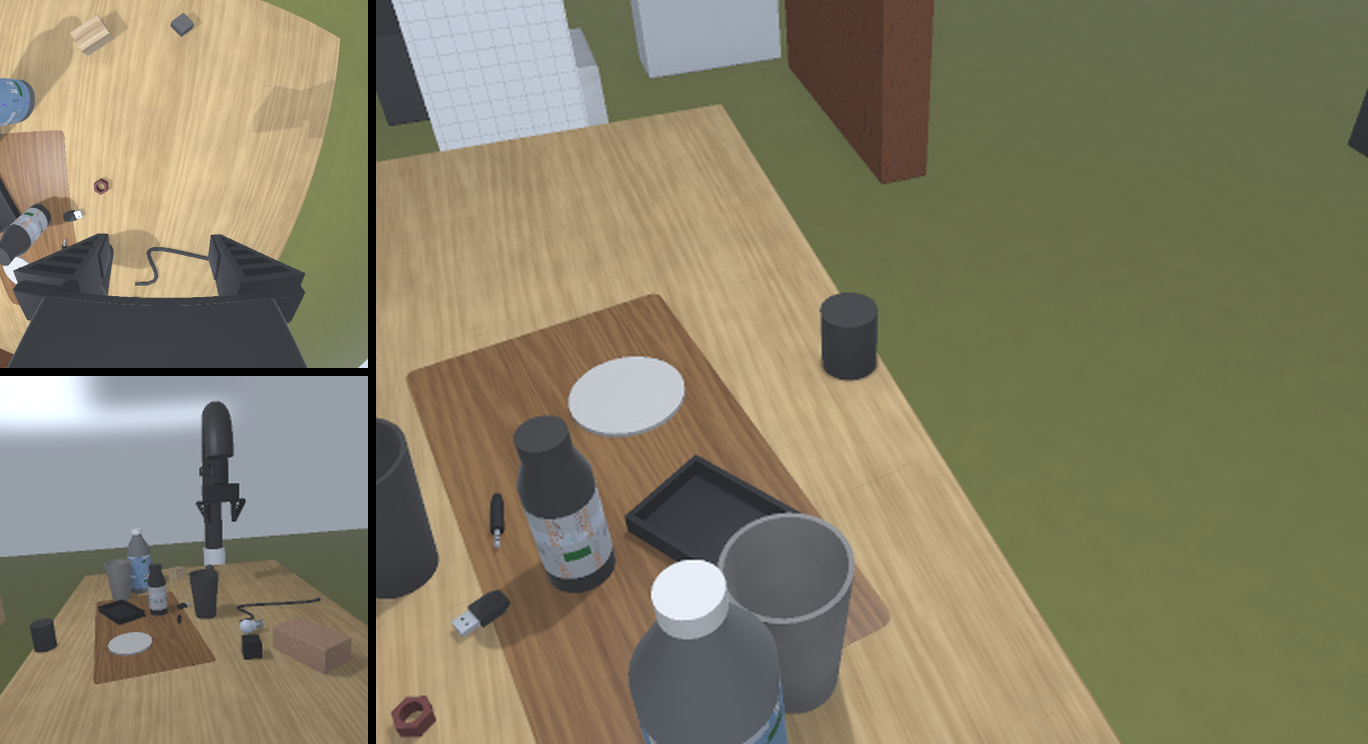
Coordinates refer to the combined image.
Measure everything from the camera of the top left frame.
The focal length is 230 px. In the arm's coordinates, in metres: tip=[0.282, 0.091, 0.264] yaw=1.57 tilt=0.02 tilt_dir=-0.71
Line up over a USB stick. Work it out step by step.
USB stick: pixel (72, 216)
Going straight down, the gripper lands at: (162, 166)
Error right in the image ≈ -0.136 m
Error up in the image ≈ -0.076 m
Image right, in the arm's axes = (cos(yaw), sin(yaw)) = (cos(1.57), sin(1.57)) = (0.001, 1.000)
Image up, in the arm's axes = (-sin(yaw), cos(yaw)) = (-1.000, 0.001)
Move = error right × image right + error up × image up = -0.136 × (0.001, 1.000) + (-0.076) × (-1.000, 0.001) = (0.076, -0.136) m
Target = tip + move = (0.282, 0.091) + (0.076, -0.136) = (0.358, -0.045) m
Distance to move = √(0.076² + (-0.136)²) = 0.156 m
Lined up before moving (within 0.02 m)? 0.156 ≥ 0.02, so no
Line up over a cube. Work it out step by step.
Cube: pixel (182, 24)
Going straight down, the gripper lands at: (162, 166)
Error right in the image ≈ 0.024 m
Error up in the image ≈ 0.191 m
Image right, in the arm's axes = (cos(yaw), sin(yaw)) = (cos(1.57), sin(1.57)) = (0.001, 1.000)
Image up, in the arm's axes = (-sin(yaw), cos(yaw)) = (-1.000, 0.001)
Move = error right × image right + error up × image up = 0.024 × (0.001, 1.000) + 0.191 × (-1.000, 0.001) = (-0.191, 0.024) m
Target = tip + move = (0.282, 0.091) + (-0.191, 0.024) = (0.091, 0.115) m
Distance to move = √((-0.191)² + 0.024²) = 0.193 m
Lined up before moving (within 0.02 m)? 0.193 ≥ 0.02, so no
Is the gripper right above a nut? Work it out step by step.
Nut: pixel (100, 190)
Going straight down, the gripper lands at: (162, 166)
Error right in the image ≈ -0.089 m
Error up in the image ≈ -0.034 m
Image right, in the arm's axes = (cos(yaw), sin(yaw)) = (cos(1.57), sin(1.57)) = (0.001, 1.000)
Image up, in the arm's axes = (-sin(yaw), cos(yaw)) = (-1.000, 0.001)
Move = error right × image right + error up × image up = -0.089 × (0.001, 1.000) + (-0.034) × (-1.000, 0.001) = (0.034, -0.089) m
Target = tip + move = (0.282, 0.091) + (0.034, -0.089) = (0.316, 0.002) m
Distance to move = √(0.034² + (-0.089)²) = 0.095 m
Lined up (within 0.02 m)? 0.095 ≥ 0.02, so no
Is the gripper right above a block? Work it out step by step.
Block: pixel (92, 35)
Going straight down, the gripper lands at: (162, 166)
Error right in the image ≈ -0.086 m
Error up in the image ≈ 0.176 m
Image right, in the arm's axes = (cos(yaw), sin(yaw)) = (cos(1.57), sin(1.57)) = (0.001, 1.000)
Image up, in the arm's axes = (-sin(yaw), cos(yaw)) = (-1.000, 0.001)
Move = error right × image right + error up × image up = -0.086 × (0.001, 1.000) + 0.176 × (-1.000, 0.001) = (-0.176, -0.086) m
Target = tip + move = (0.282, 0.091) + (-0.176, -0.086) = (0.106, 0.005) m
Distance to move = √((-0.176)² + (-0.086)²) = 0.196 m
Lined up (within 0.02 m)? 0.196 ≥ 0.02, so no
